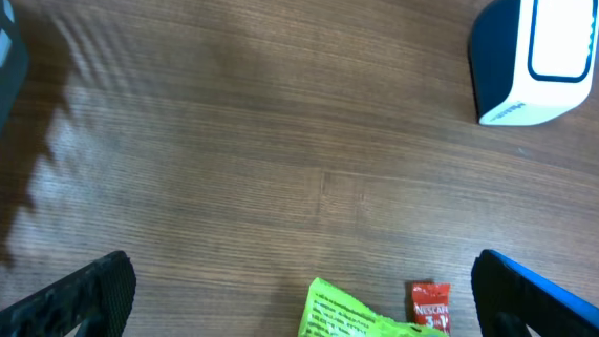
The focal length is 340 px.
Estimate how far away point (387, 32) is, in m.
0.345
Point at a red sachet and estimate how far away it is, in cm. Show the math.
Location: (429, 306)
Edge pixels: (414, 308), (447, 308)
Apparent size = 447 - 414 = 33 px
Real size ≈ 2.9 cm
Depth = focal length × real size / apparent size = 340 × 2.9 / 33 = 29.9 cm
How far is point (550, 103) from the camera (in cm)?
30.7
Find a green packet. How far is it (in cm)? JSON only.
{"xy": [351, 315], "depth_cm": 24.7}
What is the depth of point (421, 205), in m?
0.312
